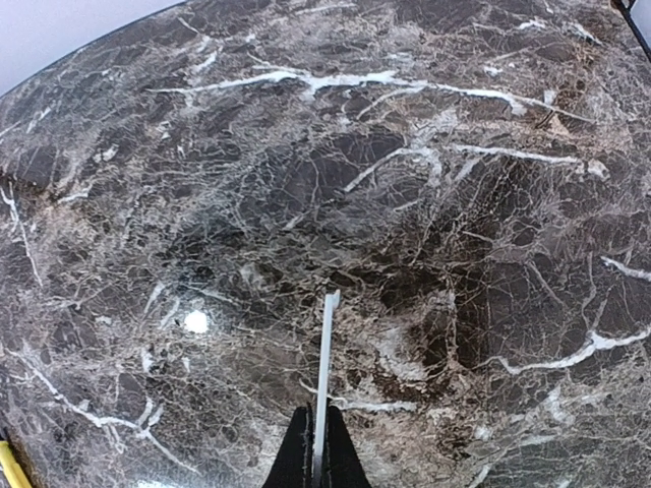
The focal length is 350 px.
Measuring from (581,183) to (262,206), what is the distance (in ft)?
0.626

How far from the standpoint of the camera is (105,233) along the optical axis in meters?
0.222

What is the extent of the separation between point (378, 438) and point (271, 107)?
206 mm

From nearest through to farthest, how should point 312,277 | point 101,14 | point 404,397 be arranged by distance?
point 404,397, point 312,277, point 101,14

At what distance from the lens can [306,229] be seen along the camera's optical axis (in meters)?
0.190

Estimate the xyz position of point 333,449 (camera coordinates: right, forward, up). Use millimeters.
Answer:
(4, 69, -46)

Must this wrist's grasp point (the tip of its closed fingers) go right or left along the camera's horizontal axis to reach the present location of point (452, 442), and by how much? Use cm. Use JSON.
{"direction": "right", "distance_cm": 6.9}

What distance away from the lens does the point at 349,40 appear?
21.6 cm

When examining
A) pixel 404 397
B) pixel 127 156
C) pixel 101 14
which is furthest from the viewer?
pixel 101 14

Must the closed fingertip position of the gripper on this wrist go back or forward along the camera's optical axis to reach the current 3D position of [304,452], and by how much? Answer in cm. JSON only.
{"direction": "back", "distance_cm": 2.5}

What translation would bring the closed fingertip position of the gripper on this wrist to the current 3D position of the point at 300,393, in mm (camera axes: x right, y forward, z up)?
(-8, 77, -26)

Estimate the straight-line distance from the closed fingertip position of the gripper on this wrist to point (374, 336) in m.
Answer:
0.082

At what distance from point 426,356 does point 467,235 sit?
0.066 m

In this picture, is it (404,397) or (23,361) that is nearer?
(404,397)

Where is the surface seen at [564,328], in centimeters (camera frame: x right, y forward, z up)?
(13.1, 14.8, -4.4)

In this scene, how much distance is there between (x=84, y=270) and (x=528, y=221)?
0.962ft

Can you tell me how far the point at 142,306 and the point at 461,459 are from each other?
205 mm

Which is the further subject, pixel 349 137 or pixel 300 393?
pixel 349 137

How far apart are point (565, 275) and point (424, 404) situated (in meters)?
0.102

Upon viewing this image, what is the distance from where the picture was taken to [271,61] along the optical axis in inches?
8.87

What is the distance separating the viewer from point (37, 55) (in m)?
0.319

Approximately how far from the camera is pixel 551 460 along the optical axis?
0.132m

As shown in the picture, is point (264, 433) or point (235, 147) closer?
point (264, 433)

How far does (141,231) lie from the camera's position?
0.214 metres

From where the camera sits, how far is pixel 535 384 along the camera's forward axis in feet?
0.477

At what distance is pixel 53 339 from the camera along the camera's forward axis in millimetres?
213

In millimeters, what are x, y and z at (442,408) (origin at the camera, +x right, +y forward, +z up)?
(63, 154, -82)
